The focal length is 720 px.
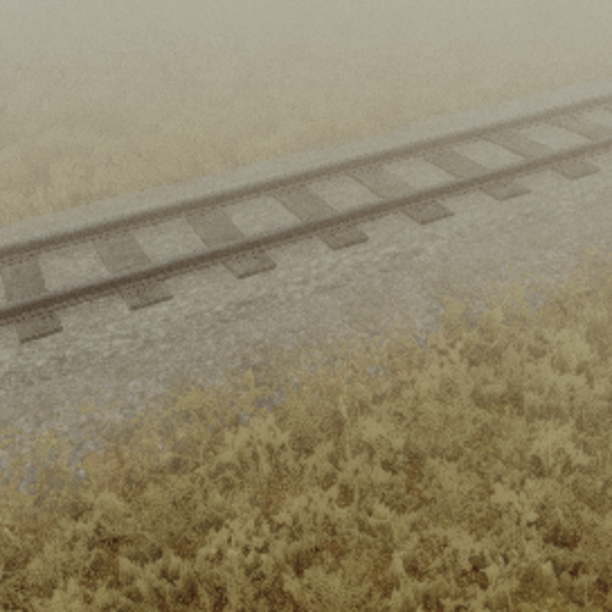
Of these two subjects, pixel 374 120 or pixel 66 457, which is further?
pixel 374 120

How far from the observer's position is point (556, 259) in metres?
8.44

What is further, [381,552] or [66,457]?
[66,457]

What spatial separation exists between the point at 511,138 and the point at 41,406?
7938 mm

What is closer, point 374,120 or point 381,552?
point 381,552

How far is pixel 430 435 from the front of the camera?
6.27 meters

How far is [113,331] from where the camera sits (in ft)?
25.3

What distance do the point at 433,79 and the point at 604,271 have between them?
8.62m

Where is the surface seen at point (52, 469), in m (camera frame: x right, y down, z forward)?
(-2.20, 1.46, 6.46)

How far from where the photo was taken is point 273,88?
1611 cm

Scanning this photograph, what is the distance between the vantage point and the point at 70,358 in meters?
7.48

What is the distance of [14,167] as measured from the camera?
41.9 feet

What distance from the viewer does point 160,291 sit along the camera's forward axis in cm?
820

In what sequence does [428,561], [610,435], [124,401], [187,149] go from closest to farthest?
[428,561] → [610,435] → [124,401] → [187,149]

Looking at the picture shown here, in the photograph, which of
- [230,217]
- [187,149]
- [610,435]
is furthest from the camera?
[187,149]

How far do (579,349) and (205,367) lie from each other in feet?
12.1

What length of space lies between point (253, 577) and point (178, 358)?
2.60 m

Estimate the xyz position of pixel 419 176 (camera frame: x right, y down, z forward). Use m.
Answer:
(1.67, -1.82, 10.42)

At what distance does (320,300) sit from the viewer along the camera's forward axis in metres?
8.08

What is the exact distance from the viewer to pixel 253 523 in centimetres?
551

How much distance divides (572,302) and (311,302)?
2886 millimetres

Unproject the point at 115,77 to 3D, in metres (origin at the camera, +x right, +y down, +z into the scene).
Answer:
(-4.48, -5.41, 18.42)

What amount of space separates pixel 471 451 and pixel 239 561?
230 centimetres
